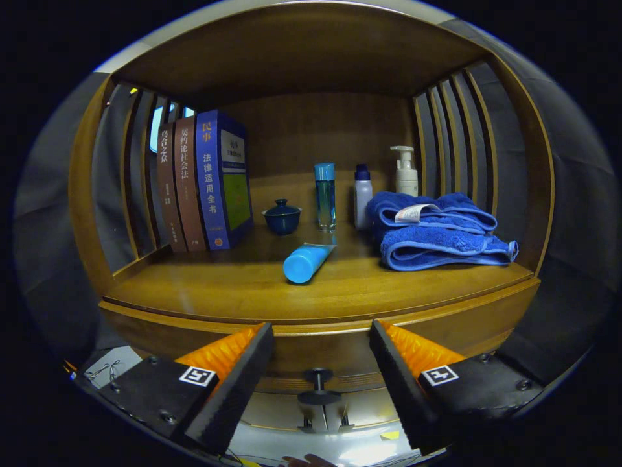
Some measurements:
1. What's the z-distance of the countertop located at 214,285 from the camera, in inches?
8.0
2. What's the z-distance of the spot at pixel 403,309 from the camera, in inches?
5.6
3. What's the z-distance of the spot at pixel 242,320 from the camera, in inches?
5.7
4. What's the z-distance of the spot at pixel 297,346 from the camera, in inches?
5.2
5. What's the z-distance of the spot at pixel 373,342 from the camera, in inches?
4.7
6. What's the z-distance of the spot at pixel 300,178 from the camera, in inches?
17.8
